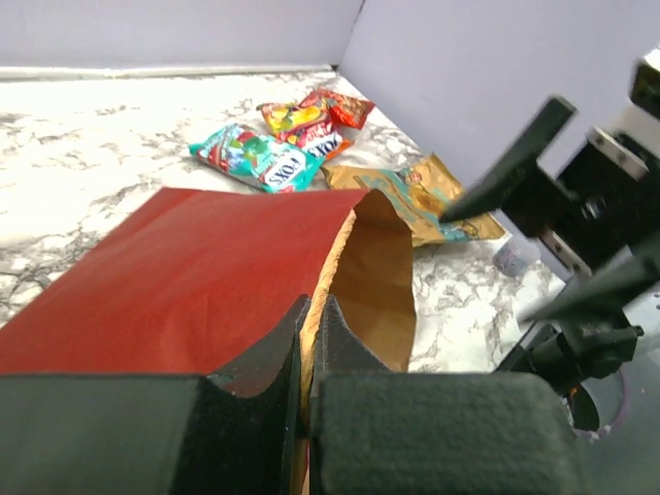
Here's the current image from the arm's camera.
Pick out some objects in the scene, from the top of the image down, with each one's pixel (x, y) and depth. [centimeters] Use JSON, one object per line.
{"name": "red snack bag", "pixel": [343, 110], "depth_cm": 76.1}
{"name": "red snack bag", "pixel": [310, 128], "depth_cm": 68.2}
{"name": "teal snack bag", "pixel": [264, 162], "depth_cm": 59.7}
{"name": "gold snack bag", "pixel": [419, 193], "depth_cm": 72.3}

